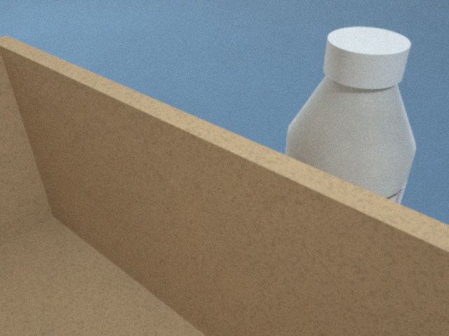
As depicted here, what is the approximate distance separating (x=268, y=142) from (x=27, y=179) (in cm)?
18.9

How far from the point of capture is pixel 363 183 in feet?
0.552

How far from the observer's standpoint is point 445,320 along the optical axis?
113mm

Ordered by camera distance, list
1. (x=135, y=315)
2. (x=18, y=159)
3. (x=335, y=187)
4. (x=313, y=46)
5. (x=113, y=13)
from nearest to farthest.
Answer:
(x=335, y=187)
(x=135, y=315)
(x=18, y=159)
(x=313, y=46)
(x=113, y=13)

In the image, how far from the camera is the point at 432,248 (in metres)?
0.105

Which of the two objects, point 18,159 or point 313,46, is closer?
point 18,159

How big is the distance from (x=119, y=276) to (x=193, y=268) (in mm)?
74

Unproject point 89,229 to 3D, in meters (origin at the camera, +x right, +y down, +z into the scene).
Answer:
(-0.079, 0.036, 0.255)

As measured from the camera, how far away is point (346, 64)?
15.7 centimetres

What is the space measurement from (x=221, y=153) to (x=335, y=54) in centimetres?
5.8

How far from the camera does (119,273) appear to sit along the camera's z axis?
0.248 meters

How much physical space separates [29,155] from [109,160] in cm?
8.7

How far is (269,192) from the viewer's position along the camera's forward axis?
0.135m

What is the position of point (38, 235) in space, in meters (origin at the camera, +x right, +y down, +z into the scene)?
(-0.117, 0.043, 0.273)

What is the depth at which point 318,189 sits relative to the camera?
12.3 centimetres

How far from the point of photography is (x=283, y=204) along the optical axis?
0.133 m

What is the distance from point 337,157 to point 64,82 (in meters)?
0.121

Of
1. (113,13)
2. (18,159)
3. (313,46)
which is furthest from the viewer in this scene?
(113,13)

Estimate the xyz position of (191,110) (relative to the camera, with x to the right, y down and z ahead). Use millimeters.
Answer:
(-32, -55, 412)

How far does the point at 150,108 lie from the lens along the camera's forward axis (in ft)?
0.534

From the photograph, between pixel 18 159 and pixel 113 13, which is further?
pixel 113 13
